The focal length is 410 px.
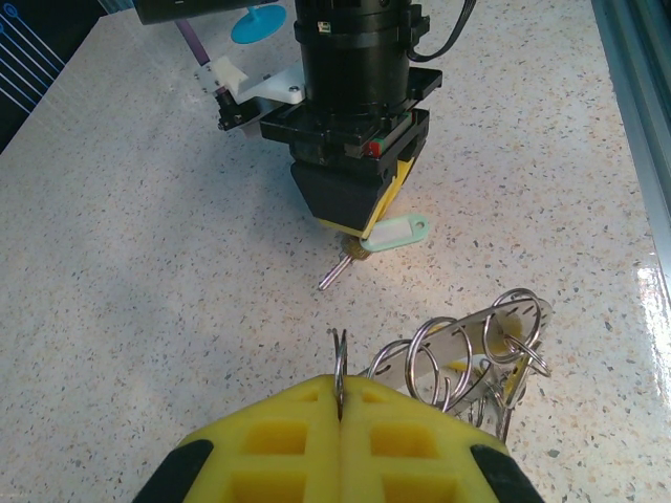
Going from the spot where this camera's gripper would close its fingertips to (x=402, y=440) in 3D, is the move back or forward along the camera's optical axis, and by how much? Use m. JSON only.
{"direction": "back", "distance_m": 0.020}

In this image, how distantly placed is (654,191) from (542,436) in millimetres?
165

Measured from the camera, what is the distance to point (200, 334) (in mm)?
295

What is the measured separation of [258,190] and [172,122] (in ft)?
0.584

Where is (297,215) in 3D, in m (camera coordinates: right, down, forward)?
(-0.030, -0.028, 0.324)

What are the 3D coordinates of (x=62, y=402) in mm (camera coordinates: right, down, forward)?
(-204, 114, 302)

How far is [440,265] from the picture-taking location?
26.3 centimetres

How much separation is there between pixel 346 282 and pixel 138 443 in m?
0.173

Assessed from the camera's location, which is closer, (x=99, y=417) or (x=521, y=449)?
(x=521, y=449)

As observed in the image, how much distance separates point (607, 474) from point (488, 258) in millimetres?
124

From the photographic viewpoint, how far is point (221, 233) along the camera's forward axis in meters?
0.340

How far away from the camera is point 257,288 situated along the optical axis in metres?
0.300

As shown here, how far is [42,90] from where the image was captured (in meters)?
0.613

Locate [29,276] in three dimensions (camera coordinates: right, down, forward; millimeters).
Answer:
(-296, 24, 392)

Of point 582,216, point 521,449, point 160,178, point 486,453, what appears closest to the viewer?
point 486,453

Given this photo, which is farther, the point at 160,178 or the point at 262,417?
the point at 160,178

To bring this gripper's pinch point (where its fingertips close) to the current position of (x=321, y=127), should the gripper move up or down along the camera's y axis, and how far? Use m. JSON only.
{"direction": "up", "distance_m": 0.096}

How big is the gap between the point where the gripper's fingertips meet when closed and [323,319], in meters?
0.178

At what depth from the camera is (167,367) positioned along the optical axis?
0.949ft

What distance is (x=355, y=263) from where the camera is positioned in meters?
0.285

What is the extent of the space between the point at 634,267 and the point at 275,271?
0.225 m

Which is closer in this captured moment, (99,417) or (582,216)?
(582,216)

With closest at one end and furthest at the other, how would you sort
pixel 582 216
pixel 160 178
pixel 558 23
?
pixel 582 216 → pixel 558 23 → pixel 160 178

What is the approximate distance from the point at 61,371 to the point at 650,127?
1.525 ft

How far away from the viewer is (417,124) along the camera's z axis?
0.233 meters

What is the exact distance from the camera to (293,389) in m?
0.084

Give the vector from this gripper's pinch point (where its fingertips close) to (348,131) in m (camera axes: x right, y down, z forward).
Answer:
(0.005, -0.092, 0.103)
